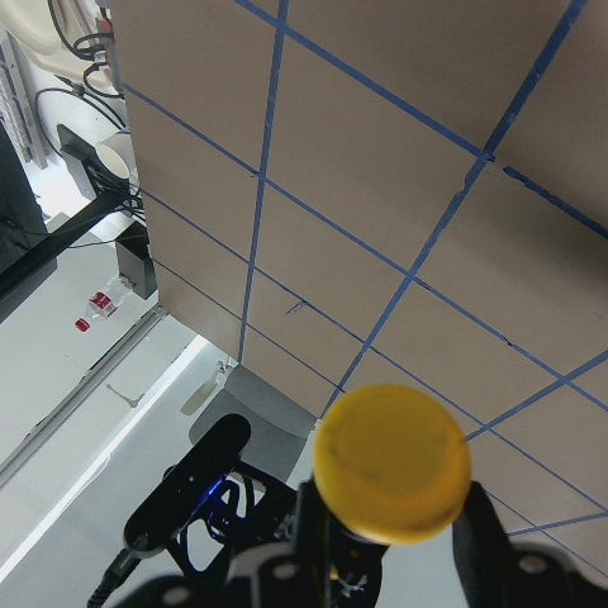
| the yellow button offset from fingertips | left by 0.1 cm / up by 2.3 cm / back by 1.6 cm |
